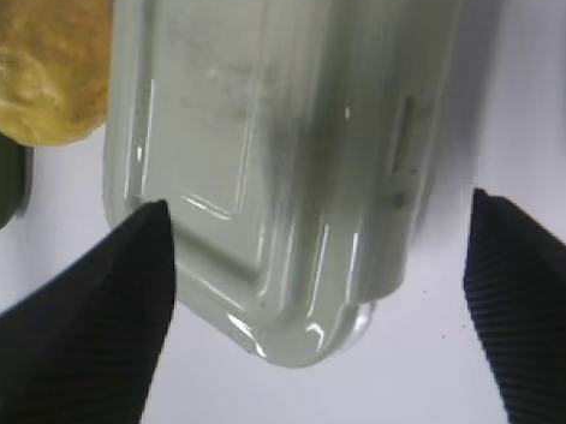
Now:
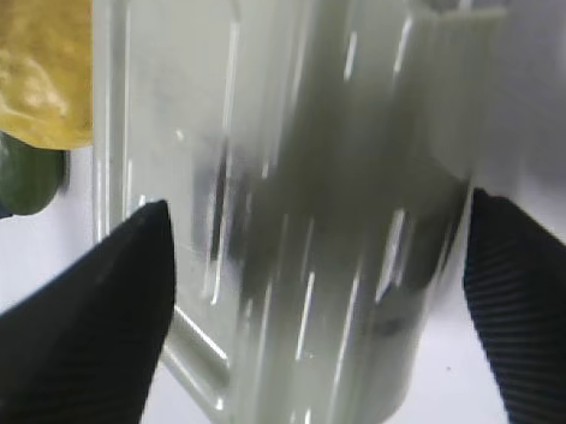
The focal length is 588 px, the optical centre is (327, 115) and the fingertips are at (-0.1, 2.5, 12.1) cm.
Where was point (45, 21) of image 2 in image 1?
[40, 20]
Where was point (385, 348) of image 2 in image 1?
[394, 219]
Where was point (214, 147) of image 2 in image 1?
[247, 75]
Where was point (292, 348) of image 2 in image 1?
[318, 233]
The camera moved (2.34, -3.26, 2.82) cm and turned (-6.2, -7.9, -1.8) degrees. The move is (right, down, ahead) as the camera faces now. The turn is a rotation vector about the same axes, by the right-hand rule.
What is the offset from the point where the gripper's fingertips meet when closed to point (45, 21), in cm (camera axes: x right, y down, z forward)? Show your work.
Match in image 1: (40, 20)
Lens distortion: small
Without the rotation = (40, 20) rotated by (6.2, 7.9, 1.8) degrees = (133, -47)
Parallax in x = 133 - 45 = 88 px
Pixels from centre = 133 - 327 = -194 px
Depth = (focal length * move right - pixels from centre * move ahead) / parallax = (588 * 2.34 - (-194) * 2.82) / 88 = (1375.92 - (-547.08)) / 88 = 1923 / 88 = 21.9 cm
Right of the camera = (x - centre x) * depth / focal length = (45 - 327) * 21.9 / 588 = -10.5 cm
Down from the camera = (y - centre y) * depth / focal length = (21 - 115) * 21.9 / 588 = -3.5 cm
From the fingertips = (right, down, depth) - fingertips = (-10.5, -3.5, 21.9) - (-0.1, 2.5, 12.1) = (-10.4, -6.0, 9.8) cm
Is that point where the fingertips would close? no
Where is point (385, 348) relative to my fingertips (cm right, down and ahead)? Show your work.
Match in image 1: (394, 219)
Lens distortion: small
Without the rotation = (394, 219) rotated by (6.2, 7.9, 1.8) degrees = (474, 159)
Parallax in y = 159 - 348 = -189 px
Pixels from centre = 159 - 115 = 44 px
Depth = (focal length * move down - pixels from centre * move ahead) / parallax = (588 * (-3.26) - 44 * 2.82) / (-189) = (-1916.88 - 124.08) / (-189) = -2040.96 / (-189) = 10.8 cm
Right of the camera = (x - centre x) * depth / focal length = (385 - 327) * 10.8 / 588 = 1.1 cm
Down from the camera = (y - centre y) * depth / focal length = (348 - 115) * 10.8 / 588 = 4.3 cm
From the fingertips = (right, down, depth) - fingertips = (1.1, 4.3, 10.8) - (-0.1, 2.5, 12.1) = (1.2, 1.8, -1.3) cm
Is that point where the fingertips would close? maybe
